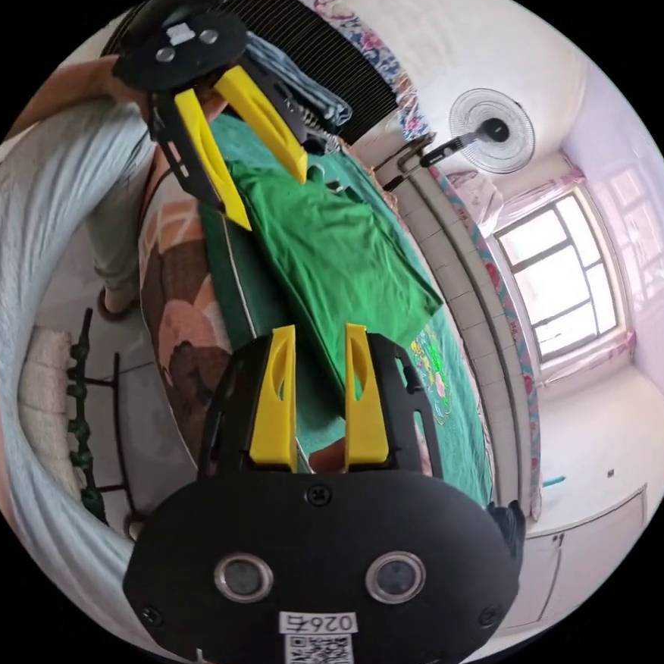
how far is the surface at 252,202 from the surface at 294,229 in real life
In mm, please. 100 mm.
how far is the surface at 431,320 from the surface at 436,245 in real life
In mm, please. 1406 mm.
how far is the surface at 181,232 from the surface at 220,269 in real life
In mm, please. 102 mm.
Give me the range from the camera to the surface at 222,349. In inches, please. 9.5 in.
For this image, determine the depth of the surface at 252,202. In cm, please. 31.1 cm.
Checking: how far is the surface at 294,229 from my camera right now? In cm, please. 38.5 cm.
